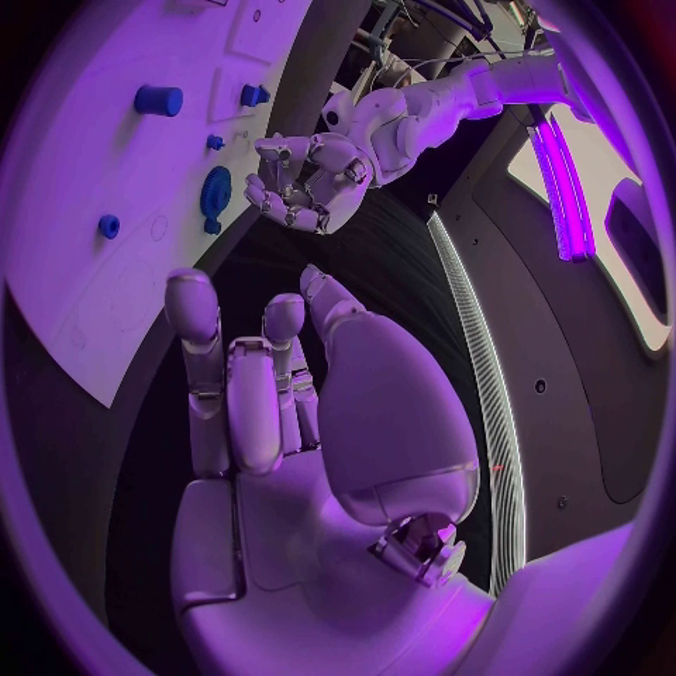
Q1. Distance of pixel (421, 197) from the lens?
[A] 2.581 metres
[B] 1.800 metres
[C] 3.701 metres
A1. A

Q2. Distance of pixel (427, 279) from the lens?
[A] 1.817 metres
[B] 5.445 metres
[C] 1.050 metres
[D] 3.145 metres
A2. A

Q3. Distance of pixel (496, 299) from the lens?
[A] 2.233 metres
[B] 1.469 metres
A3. B

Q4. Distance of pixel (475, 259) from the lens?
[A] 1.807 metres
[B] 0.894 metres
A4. A

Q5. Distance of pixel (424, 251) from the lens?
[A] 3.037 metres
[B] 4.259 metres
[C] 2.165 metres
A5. C

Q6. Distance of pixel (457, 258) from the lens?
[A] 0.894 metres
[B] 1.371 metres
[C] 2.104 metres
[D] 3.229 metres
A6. C

